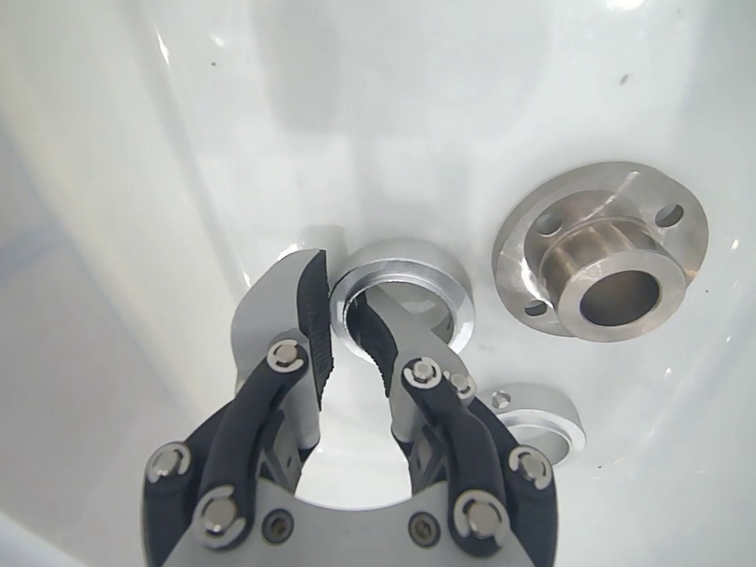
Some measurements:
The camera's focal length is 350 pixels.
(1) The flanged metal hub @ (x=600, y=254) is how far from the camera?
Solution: Approximately 8.2 centimetres.
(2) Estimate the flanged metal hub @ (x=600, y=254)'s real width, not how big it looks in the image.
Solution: 5.6 centimetres or so.
